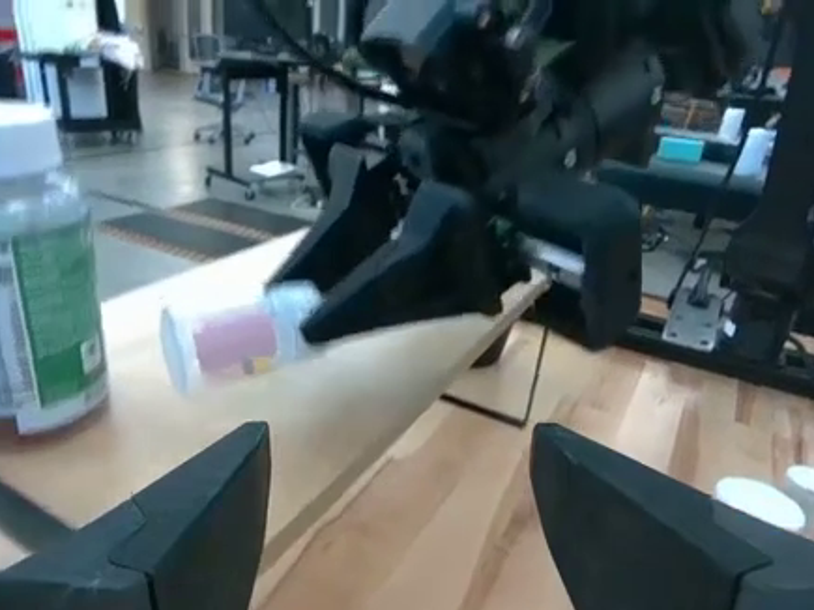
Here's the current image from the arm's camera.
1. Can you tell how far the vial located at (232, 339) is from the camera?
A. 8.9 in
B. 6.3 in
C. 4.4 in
A
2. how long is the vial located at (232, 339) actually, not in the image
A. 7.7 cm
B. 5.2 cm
B
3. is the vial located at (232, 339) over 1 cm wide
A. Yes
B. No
A
